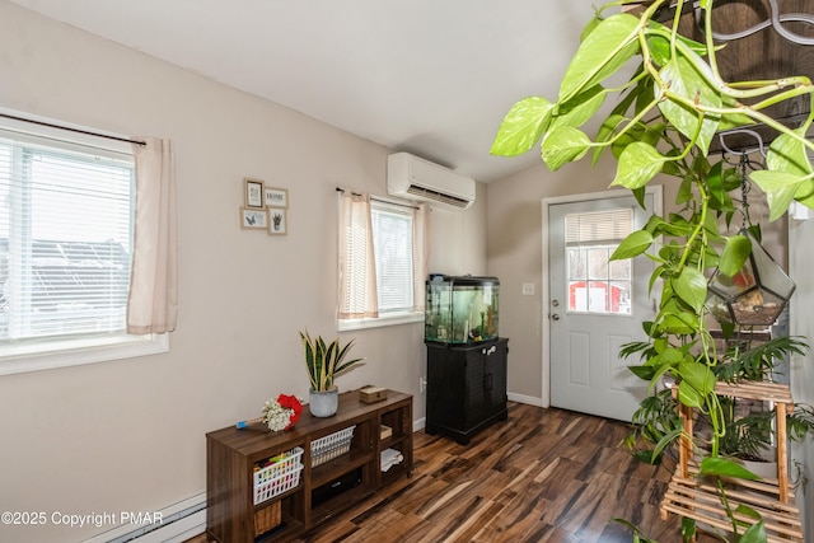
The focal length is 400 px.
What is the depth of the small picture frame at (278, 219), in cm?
240.2
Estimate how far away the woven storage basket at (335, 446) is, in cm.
232.8
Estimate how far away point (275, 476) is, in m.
1.94
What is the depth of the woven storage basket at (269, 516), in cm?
194.4
